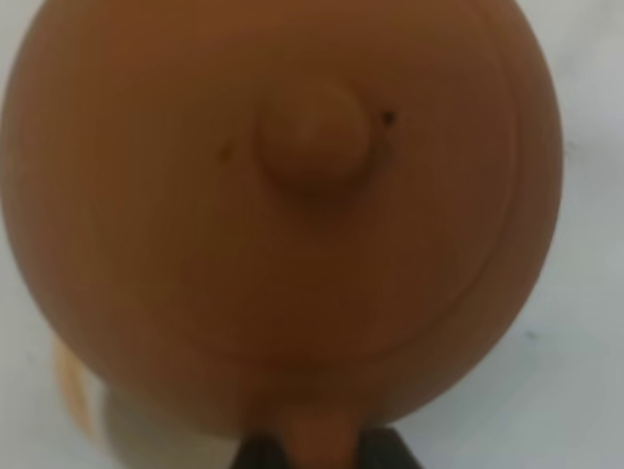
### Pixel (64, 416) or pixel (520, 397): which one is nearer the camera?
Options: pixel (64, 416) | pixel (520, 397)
pixel (64, 416)

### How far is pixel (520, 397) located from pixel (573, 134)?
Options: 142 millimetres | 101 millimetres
101 millimetres

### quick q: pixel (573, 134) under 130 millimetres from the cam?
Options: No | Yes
No

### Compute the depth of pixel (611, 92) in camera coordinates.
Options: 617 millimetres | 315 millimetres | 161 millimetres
315 millimetres

